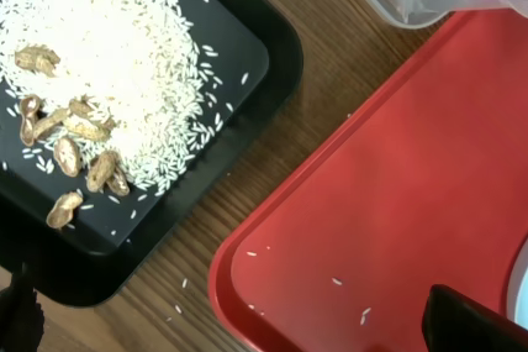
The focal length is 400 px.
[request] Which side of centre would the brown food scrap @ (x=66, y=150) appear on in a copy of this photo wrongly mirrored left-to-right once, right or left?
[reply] right
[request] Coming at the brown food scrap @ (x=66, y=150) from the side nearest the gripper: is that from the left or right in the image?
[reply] right
